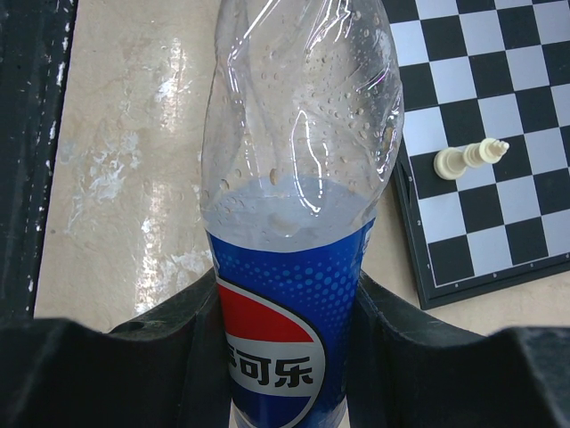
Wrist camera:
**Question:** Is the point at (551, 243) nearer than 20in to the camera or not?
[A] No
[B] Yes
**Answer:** B

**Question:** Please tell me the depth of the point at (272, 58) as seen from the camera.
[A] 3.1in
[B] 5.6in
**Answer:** A

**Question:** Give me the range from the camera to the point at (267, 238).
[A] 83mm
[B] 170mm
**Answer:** A

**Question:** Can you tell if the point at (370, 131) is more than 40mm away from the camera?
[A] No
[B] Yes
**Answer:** B

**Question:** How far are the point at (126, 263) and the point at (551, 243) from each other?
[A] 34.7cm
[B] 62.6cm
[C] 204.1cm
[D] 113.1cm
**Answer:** A

